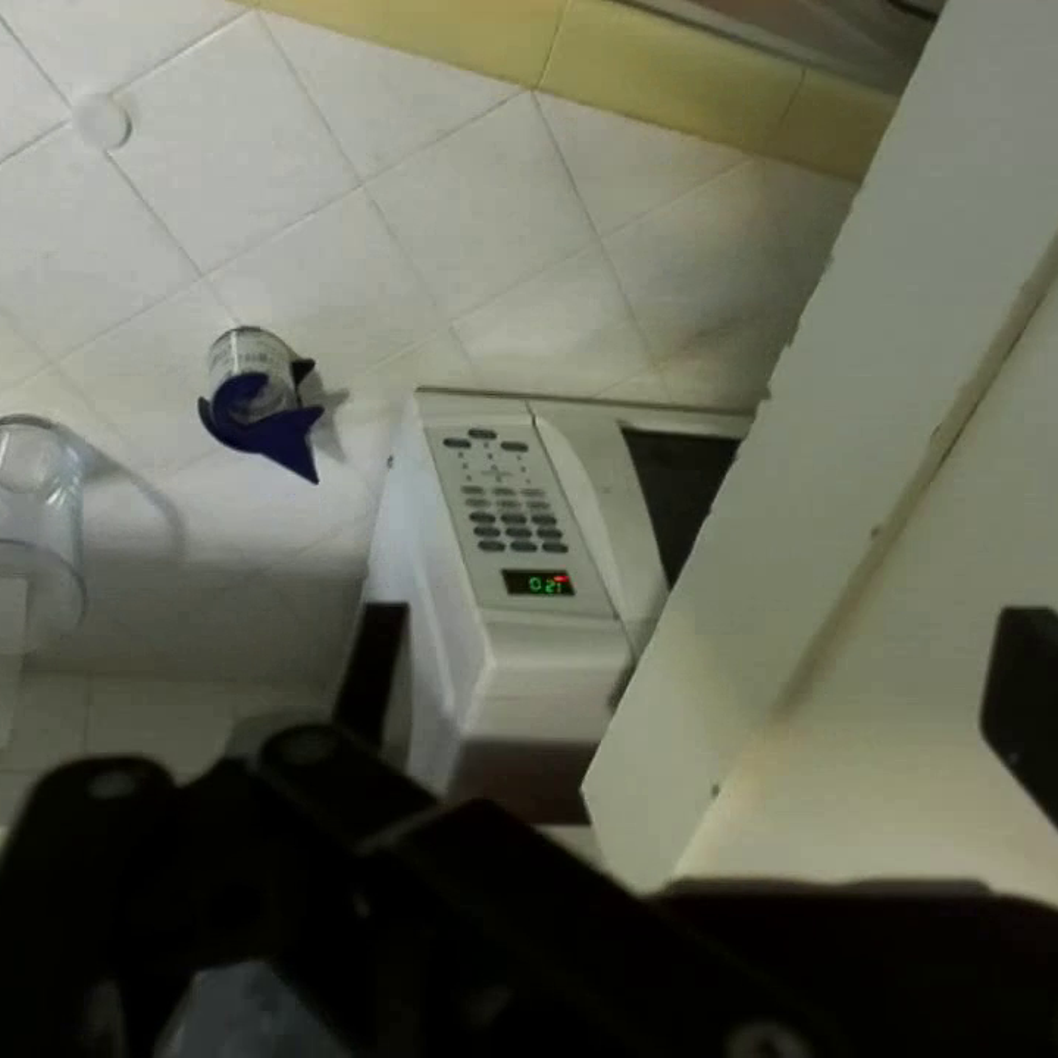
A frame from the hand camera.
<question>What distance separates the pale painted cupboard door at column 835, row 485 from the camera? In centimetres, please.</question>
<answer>around 30.9cm</answer>
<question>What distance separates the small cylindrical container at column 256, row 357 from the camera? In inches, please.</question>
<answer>around 25.1in</answer>
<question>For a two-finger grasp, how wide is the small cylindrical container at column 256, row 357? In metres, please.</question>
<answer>around 0.071m</answer>
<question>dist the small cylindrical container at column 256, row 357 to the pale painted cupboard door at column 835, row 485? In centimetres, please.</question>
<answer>around 41.4cm</answer>
